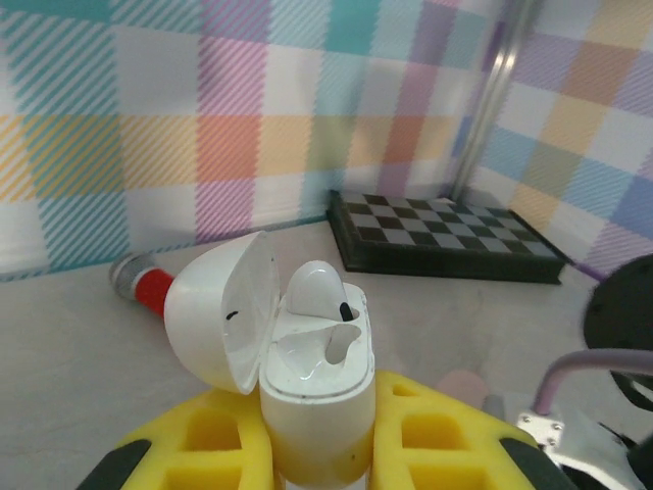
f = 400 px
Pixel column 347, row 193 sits 26.7 in from the camera.
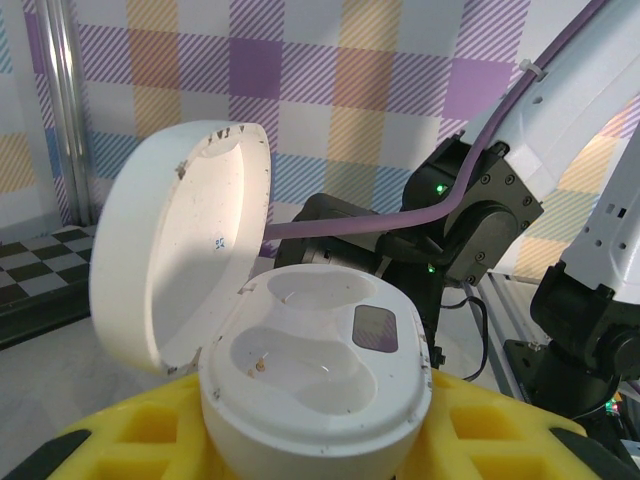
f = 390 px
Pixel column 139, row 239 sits 3.8 in from the camera.
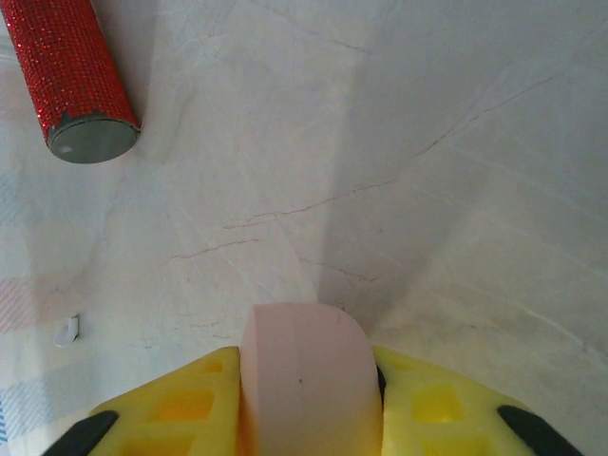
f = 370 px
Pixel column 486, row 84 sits 3.2 in from the camera.
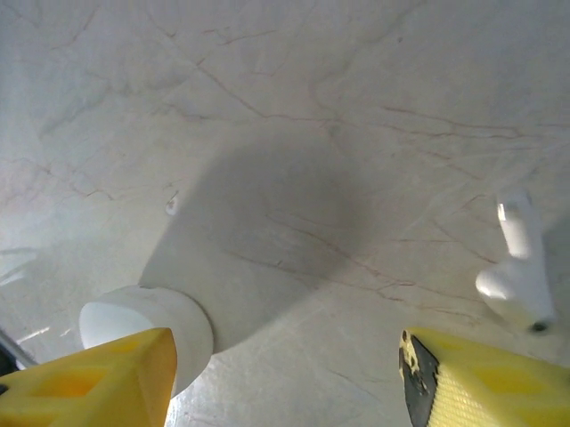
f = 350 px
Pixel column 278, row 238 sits 4.5 in from the camera.
